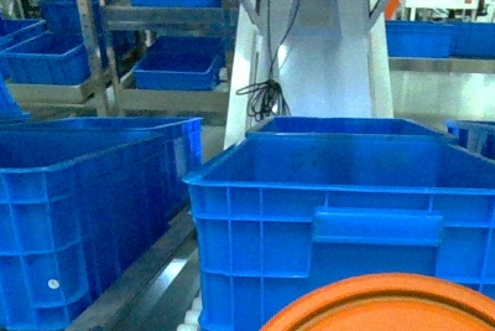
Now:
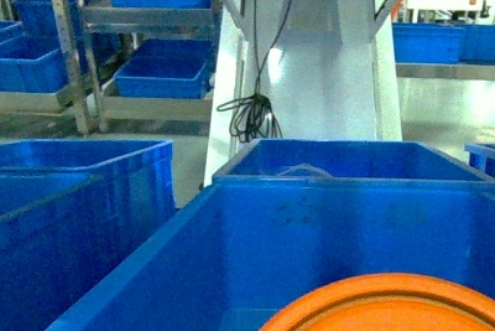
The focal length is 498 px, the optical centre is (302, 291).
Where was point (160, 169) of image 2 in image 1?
[192, 139]
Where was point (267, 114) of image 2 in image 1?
[279, 97]
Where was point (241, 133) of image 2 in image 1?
[257, 113]
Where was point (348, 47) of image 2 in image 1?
[347, 41]
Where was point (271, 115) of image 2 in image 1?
[282, 98]
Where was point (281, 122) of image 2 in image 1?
[290, 104]
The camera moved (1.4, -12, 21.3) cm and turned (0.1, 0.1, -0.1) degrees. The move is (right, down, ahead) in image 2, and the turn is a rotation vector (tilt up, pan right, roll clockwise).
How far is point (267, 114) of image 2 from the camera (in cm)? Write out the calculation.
In image 1: (279, 97)
Lens distortion: small
Corrected for the turn = (279, 97) rotated by (-0.1, -0.1, 0.1) degrees = (278, 98)
Parallax in y = 98 - 114 = -16 px
Pixels from centre = 98 - 291 = -193 px
Depth = (focal length * move down - pixels from centre * move ahead) / parallax = (498 * (-12) - (-193) * 21.3) / (-16) = (-5976 - (-4110.9)) / (-16) = -1865.1 / (-16) = 116.6 cm
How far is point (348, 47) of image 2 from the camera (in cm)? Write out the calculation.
In image 1: (347, 41)
Lens distortion: small
Corrected for the turn = (347, 41) rotated by (-0.1, -0.1, 0.1) degrees = (347, 42)
Parallax in y = 42 - 47 = -5 px, too small to triangulate
Depth by eye ≈ 116.8 cm
